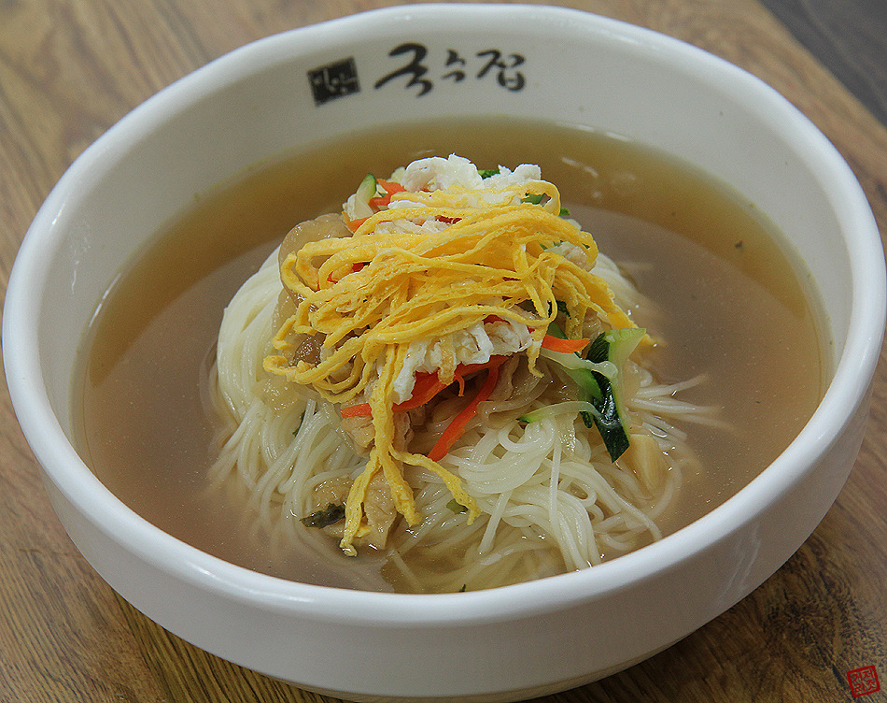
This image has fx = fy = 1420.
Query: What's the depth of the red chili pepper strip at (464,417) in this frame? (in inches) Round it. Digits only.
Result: 12
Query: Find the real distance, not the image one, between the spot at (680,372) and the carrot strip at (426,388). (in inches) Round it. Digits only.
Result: 3
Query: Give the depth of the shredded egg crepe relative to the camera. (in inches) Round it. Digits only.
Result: 12
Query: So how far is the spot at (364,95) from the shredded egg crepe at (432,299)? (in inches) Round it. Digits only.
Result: 4
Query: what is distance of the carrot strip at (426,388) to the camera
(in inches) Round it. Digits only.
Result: 12
